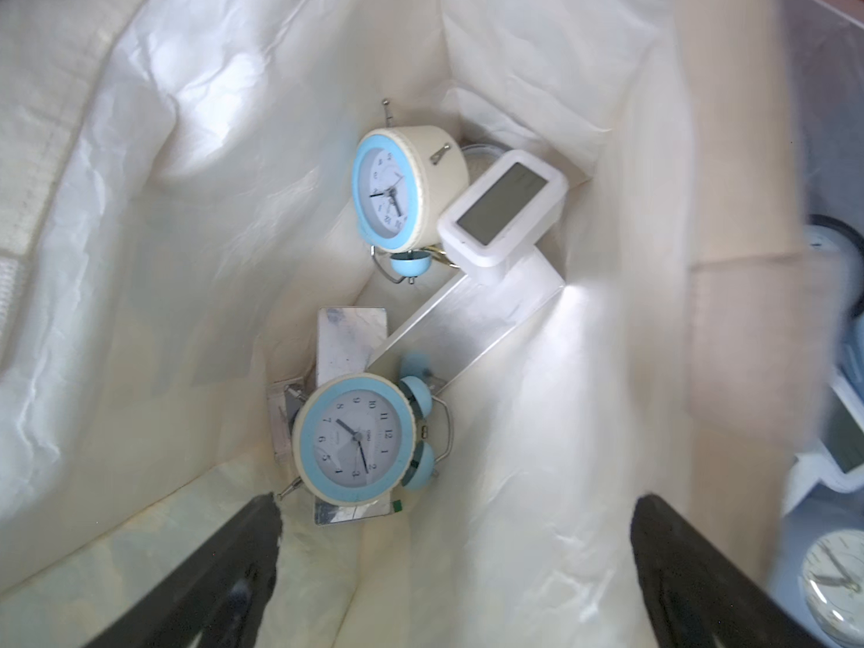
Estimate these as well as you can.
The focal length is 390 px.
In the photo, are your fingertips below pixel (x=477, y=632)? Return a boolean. False
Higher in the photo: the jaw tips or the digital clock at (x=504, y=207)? The digital clock at (x=504, y=207)
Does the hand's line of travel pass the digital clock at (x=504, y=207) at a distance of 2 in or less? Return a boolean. True
